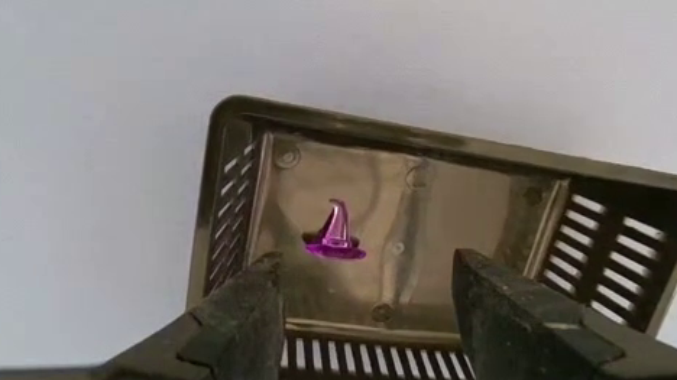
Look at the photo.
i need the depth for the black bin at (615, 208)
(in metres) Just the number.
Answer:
0.172
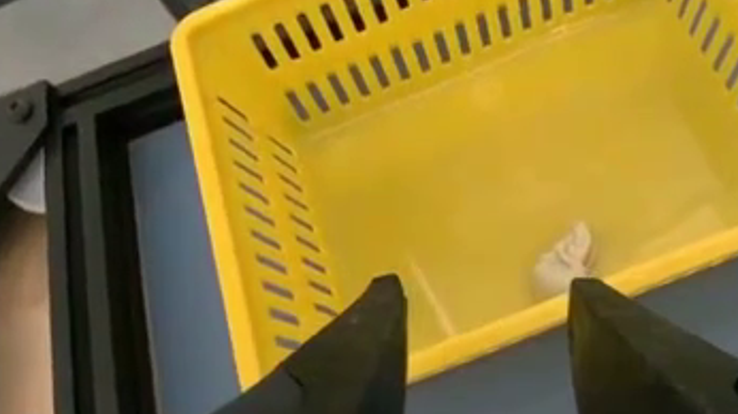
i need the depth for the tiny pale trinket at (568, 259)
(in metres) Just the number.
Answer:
0.192
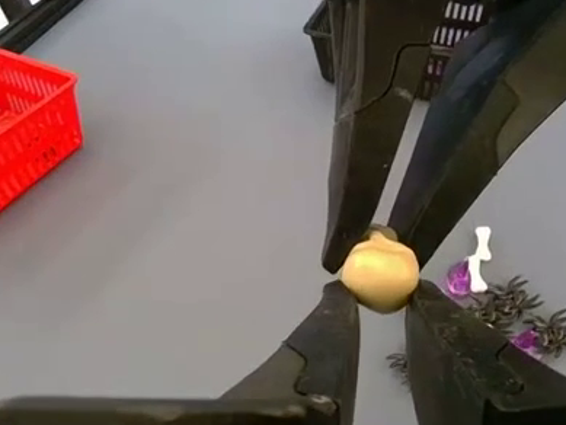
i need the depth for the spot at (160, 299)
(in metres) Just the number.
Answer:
0.285
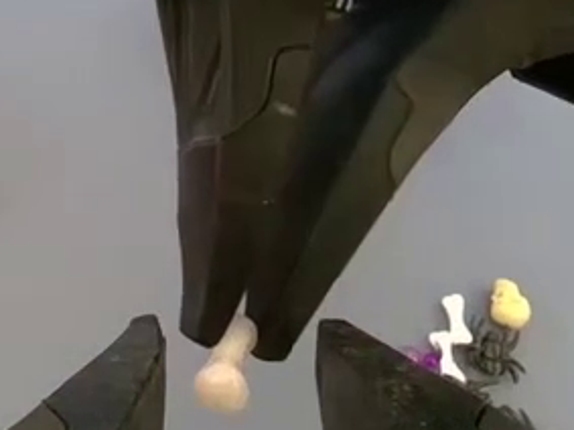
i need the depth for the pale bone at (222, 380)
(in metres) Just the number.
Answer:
0.104
